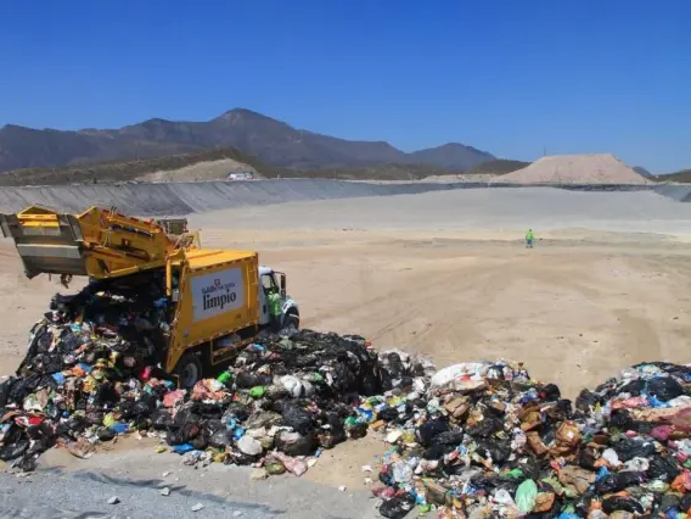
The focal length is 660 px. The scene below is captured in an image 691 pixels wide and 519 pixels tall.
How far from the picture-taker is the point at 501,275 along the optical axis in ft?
83.1

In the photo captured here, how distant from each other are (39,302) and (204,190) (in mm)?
44859

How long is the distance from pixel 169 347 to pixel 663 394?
744 centimetres

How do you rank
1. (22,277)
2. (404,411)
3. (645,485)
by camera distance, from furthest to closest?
1. (22,277)
2. (404,411)
3. (645,485)

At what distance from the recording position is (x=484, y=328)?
17919 millimetres

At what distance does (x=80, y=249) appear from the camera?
9628 mm

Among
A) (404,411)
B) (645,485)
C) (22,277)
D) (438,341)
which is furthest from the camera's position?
(22,277)

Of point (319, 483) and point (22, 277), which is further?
point (22, 277)

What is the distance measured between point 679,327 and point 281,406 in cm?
1288

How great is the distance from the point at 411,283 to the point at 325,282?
3.20m

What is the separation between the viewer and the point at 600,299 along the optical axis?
2131 cm

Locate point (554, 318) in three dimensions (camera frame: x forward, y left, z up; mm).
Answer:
(18826, -5935, -1680)

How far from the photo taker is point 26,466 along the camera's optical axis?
8.58 metres

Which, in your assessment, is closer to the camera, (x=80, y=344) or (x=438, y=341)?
(x=80, y=344)

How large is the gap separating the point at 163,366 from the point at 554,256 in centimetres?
2300

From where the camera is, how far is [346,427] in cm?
961

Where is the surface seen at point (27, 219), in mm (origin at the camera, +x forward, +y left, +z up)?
(10035, 4854, 603)

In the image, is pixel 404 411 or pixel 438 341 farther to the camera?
pixel 438 341

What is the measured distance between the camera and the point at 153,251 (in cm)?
1084

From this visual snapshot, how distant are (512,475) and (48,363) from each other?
6947mm

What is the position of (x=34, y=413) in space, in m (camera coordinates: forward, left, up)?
(9.42, 4.45, -2.20)

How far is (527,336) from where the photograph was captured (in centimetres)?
1689

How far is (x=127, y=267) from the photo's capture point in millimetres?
10420
